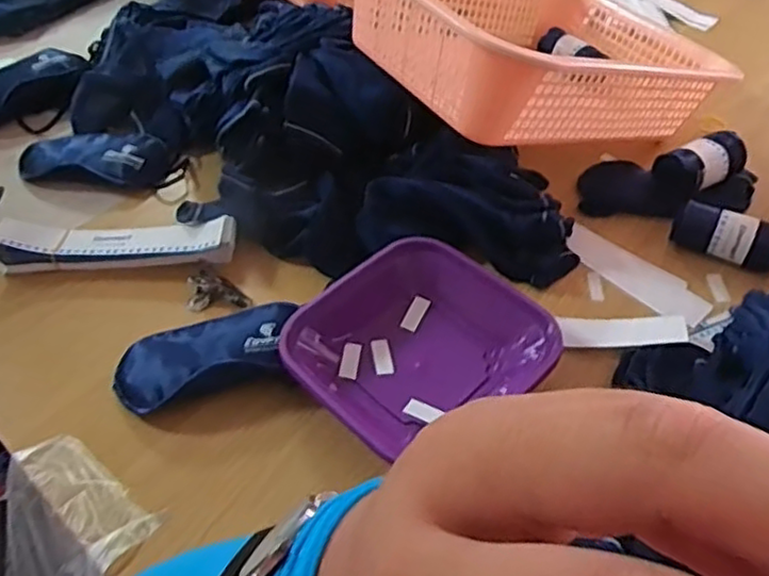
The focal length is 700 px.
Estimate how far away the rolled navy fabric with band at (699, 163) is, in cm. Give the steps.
Endpoints: (657, 183), (744, 143)
Physical size ≈ 10.2 cm
Size in pixels = √((744 − 657)² + (183 − 143)²) = 96 px
Distance = focal length × physical size ÷ size in pixels = 700 × 10.2 ÷ 96 = 74.4 cm
